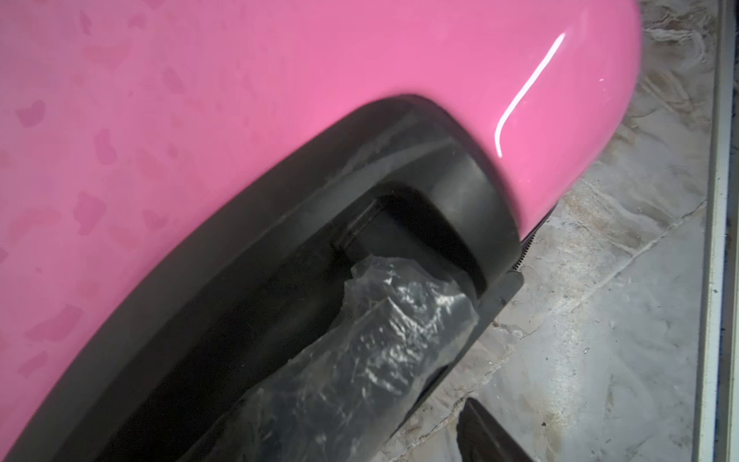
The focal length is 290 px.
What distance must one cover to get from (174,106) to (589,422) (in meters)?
0.35

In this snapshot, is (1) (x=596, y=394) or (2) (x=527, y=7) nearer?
(2) (x=527, y=7)

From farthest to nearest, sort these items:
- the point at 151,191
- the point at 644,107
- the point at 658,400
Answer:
the point at 644,107, the point at 658,400, the point at 151,191

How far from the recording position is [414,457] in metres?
0.27

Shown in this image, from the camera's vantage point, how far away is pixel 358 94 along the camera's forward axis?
0.308ft

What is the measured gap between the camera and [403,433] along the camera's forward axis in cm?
27.2

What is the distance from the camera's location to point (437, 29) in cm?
9.5

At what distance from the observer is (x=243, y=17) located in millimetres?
86

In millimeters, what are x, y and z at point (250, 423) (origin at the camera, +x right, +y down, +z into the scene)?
(-34, 51, 80)

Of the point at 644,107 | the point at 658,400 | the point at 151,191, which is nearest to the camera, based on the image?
the point at 151,191

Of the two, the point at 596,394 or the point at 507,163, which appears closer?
the point at 507,163

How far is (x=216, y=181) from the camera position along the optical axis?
3.47 inches

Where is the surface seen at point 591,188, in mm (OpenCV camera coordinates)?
(214, -37, 290)

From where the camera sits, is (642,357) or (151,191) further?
(642,357)

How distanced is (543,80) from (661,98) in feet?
1.02

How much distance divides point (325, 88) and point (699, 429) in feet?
1.21

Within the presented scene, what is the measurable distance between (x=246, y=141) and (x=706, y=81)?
42.3 cm

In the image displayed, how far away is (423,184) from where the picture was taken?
0.09m

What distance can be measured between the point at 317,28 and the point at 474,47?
4.9cm

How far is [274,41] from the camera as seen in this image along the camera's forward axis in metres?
0.09

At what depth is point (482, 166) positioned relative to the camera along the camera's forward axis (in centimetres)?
9.3

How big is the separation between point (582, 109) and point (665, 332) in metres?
0.27

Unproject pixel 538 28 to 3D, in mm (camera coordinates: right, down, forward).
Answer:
(52, -59, 95)
